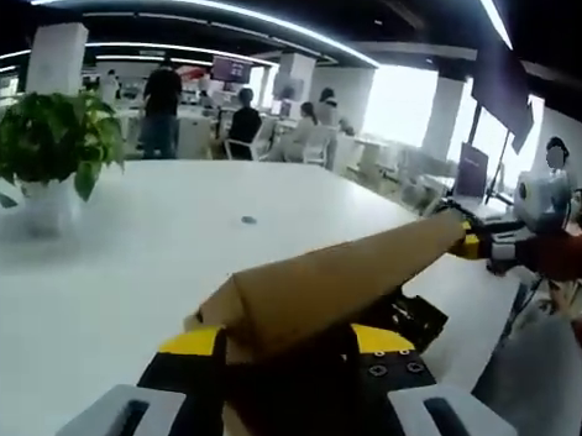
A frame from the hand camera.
From the viewpoint of this photo, the surface at 192,304 is 0.36 meters away.
The camera sees the surface at 367,348 at a depth of 0.09 meters.
In this image, the depth of the surface at 363,387 is roughly 0.07 meters.
The surface at 192,304 lies at a distance from the surface at 288,267 of about 0.29 meters.
The camera sees the surface at 288,267 at a depth of 0.13 meters.
The distance between the camera and the surface at 403,22 comes out to 3.09 meters.
Comparing the surface at 430,67 with the surface at 300,125, the nearer to the camera is the surface at 300,125.
The distance separating the surface at 300,125 and the surface at 430,67 is roughly 3.40 meters.
